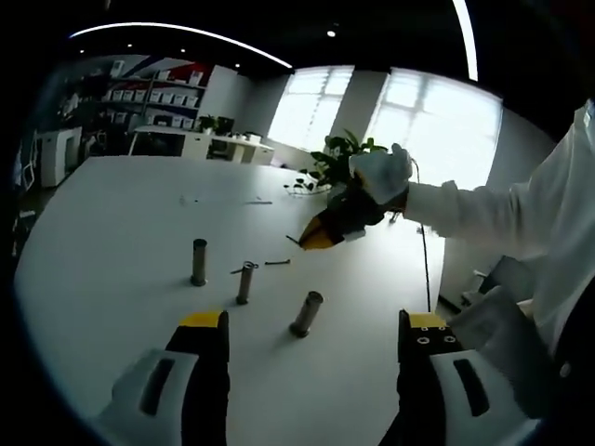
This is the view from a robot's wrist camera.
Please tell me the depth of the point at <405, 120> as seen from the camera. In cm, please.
217.8 centimeters
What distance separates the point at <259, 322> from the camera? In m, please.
0.222 meters
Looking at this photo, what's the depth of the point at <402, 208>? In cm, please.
28.0 centimeters
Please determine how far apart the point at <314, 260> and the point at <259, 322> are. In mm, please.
207 millimeters
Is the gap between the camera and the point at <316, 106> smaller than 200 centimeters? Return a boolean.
False
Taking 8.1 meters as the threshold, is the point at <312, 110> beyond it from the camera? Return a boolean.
False
